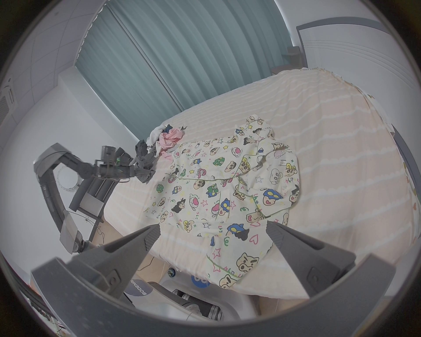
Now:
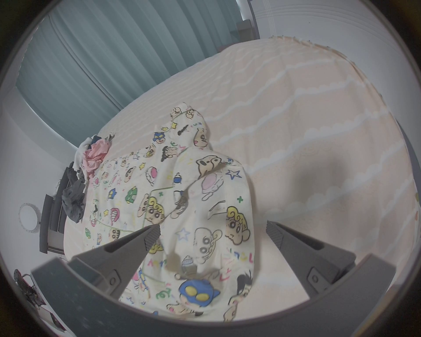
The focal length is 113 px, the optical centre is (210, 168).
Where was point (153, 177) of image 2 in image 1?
[237, 153]
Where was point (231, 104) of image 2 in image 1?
[287, 120]
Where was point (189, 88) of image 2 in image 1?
[254, 104]
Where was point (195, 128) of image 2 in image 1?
[268, 129]
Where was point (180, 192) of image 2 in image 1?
[262, 156]
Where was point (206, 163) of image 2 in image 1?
[276, 144]
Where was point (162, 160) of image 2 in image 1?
[244, 144]
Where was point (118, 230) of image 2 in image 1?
[204, 181]
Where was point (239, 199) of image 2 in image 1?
[292, 160]
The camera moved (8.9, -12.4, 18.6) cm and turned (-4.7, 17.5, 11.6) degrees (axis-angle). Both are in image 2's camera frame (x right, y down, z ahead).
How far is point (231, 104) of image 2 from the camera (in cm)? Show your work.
Match in image 1: (287, 120)
Lens distortion: too large to triangulate
Estimated depth ≈ 25.1 cm
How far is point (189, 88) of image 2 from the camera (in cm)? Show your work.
Match in image 1: (254, 104)
Lens distortion: too large to triangulate
Estimated depth ≈ 44.2 cm
